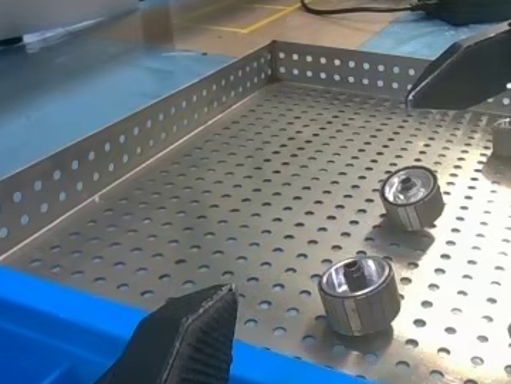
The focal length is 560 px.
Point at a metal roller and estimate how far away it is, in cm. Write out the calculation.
Location: (358, 290)
Endpoints: (351, 259), (369, 333)
Span in the image = √((369 − 351)² + (333 − 259)²) = 76 px
Actual span ≈ 3.7 cm
Distance = focal length × actual span ÷ span in the image = 560 × 3.7 ÷ 76 = 27.3 cm
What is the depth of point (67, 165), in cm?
36.4
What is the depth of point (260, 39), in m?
0.713
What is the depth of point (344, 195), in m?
0.381
